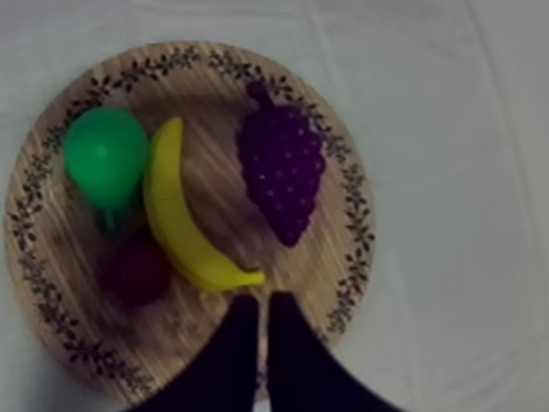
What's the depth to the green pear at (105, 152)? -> Roughly 33.2 centimeters from the viewpoint.
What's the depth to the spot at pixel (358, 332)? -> Roughly 43.8 centimeters from the viewpoint.
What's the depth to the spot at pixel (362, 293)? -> Roughly 42.8 centimeters from the viewpoint.
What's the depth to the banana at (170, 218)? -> Roughly 36.4 centimeters from the viewpoint.
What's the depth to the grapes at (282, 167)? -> Roughly 37.8 centimeters from the viewpoint.
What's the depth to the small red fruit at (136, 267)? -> Roughly 34.6 centimeters from the viewpoint.
